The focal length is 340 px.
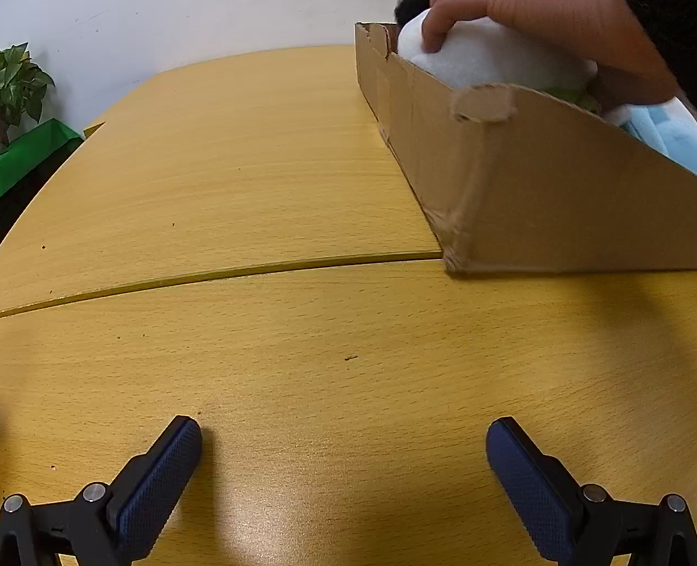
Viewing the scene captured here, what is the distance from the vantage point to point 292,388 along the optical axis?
0.387 feet

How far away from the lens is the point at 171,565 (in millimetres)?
70

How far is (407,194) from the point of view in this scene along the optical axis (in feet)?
0.663

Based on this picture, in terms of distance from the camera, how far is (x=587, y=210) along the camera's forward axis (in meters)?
0.124

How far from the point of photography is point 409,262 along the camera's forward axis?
16.2 centimetres

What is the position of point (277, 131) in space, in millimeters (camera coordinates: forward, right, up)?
(270, -60, 132)

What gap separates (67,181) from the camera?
25.0 cm

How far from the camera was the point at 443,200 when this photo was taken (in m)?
0.145

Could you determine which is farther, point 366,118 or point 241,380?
point 366,118

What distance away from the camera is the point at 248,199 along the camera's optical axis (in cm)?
19.7

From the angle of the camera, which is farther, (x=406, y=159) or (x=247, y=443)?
(x=406, y=159)

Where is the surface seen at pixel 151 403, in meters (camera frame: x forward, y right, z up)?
(0.110, -0.077, -0.045)

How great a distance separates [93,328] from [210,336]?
2.71 inches

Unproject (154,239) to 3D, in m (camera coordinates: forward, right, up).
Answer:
(0.175, -0.113, 0.028)

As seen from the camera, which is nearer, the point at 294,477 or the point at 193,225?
the point at 294,477

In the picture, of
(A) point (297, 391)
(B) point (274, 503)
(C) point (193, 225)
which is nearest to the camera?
(B) point (274, 503)

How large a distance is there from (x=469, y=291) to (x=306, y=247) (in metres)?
0.081

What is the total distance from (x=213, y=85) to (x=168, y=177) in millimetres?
312

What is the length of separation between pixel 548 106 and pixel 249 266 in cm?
14.4

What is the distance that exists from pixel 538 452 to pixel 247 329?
0.379ft

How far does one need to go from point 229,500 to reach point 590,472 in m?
0.133

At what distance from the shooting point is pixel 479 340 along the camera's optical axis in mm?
133

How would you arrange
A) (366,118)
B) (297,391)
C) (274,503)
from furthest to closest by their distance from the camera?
(366,118), (297,391), (274,503)
